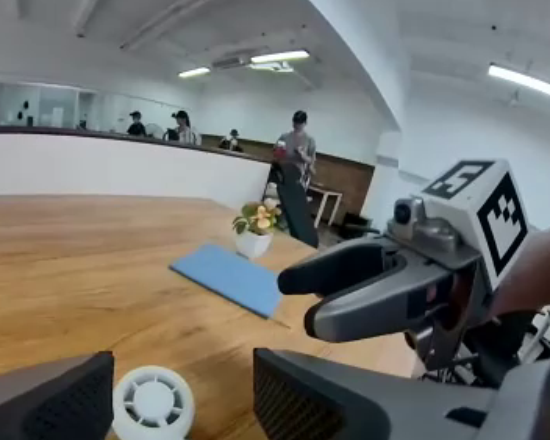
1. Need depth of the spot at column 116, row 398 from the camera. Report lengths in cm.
About 12.8 cm from the camera.
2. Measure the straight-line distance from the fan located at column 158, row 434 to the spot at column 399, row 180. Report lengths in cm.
approx 469.1 cm
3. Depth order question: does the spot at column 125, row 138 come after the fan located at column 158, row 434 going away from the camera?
yes
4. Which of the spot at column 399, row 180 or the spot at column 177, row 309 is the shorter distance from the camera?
The closer one is the spot at column 177, row 309.
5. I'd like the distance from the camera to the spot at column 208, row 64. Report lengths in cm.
Depth: 490.7 cm.
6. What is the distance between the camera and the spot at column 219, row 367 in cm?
That's 25.4 cm.
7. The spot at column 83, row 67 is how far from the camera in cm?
The depth is 361.5 cm.
